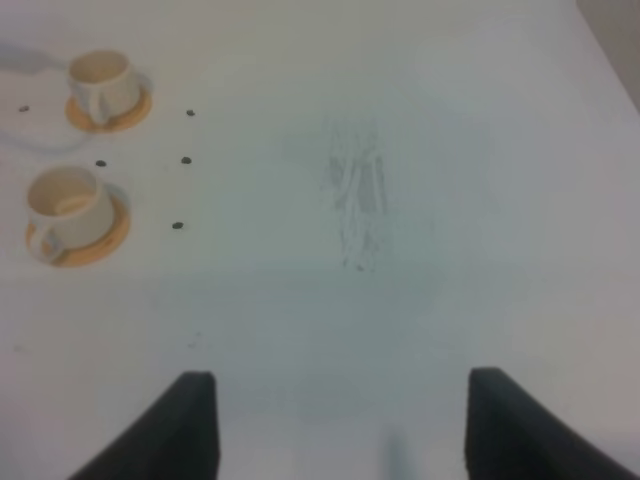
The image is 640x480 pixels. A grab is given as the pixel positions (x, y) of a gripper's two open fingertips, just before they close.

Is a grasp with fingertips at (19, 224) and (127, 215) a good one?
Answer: Yes

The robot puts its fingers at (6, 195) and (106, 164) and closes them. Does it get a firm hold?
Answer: No

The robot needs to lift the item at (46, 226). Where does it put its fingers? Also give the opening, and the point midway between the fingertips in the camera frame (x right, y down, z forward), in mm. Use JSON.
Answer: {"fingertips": [[22, 239], [126, 199]], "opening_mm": 76, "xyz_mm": [-176, -18, 441]}

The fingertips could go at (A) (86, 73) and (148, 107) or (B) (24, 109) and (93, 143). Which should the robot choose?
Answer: A

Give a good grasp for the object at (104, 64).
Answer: [[62, 105], [152, 84]]

